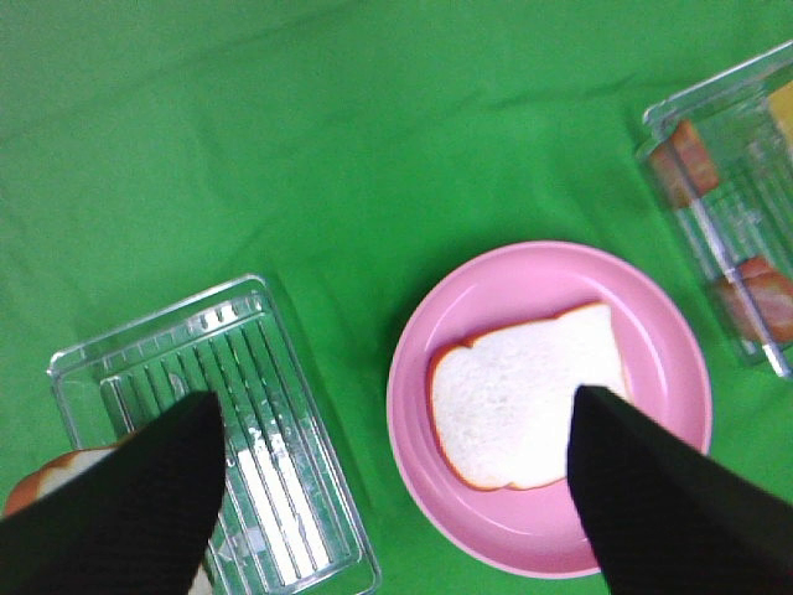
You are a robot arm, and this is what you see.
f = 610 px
Laying a cloth over one half of the frame, left or right, which half leaves the tray at pixel (x=736, y=185) uncovered? Return JSON.
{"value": "left"}
When the tray at pixel (x=736, y=185) is dragged toward the photo's centre, which side of it trails, left or right? Return JSON.
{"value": "right"}
